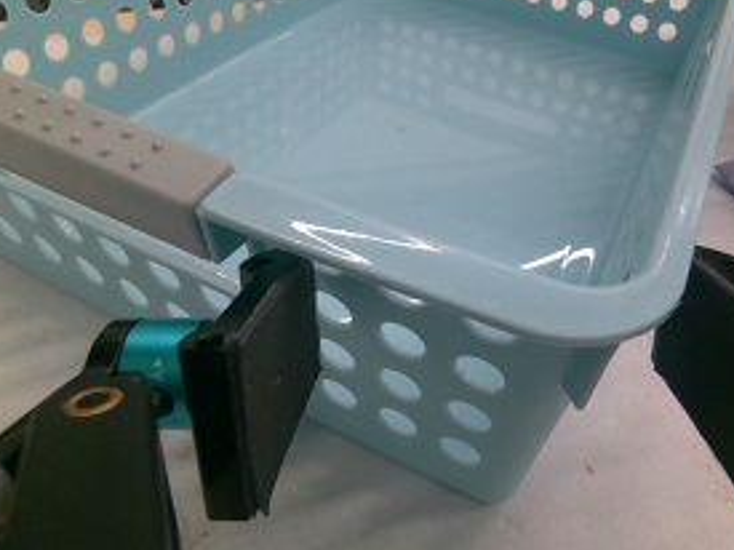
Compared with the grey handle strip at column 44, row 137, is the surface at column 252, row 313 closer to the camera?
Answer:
yes
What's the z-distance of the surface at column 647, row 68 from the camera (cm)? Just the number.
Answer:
30.3
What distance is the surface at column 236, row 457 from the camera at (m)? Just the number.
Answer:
0.074
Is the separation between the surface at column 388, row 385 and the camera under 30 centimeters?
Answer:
yes
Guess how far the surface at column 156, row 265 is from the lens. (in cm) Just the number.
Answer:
13.5
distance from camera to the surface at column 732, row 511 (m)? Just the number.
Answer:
0.137
